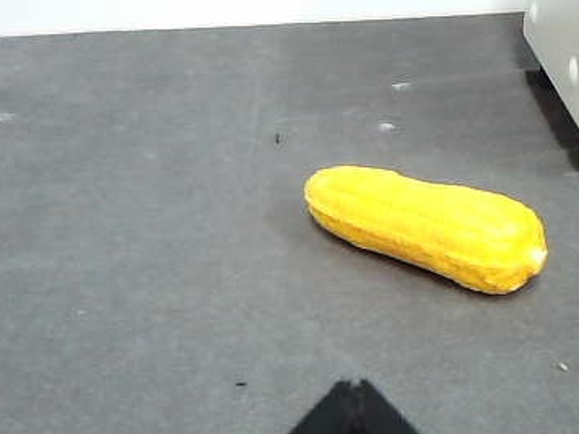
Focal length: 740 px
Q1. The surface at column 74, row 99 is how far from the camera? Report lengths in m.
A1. 0.613 meters.

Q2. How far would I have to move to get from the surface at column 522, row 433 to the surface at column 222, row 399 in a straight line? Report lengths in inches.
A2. 4.7 inches.

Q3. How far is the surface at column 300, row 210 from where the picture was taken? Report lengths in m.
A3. 0.429 meters.

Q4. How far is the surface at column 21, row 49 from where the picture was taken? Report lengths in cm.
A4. 74.2 centimeters.

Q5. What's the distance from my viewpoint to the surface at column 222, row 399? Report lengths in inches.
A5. 11.8 inches.

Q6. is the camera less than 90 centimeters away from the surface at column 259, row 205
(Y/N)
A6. Y.

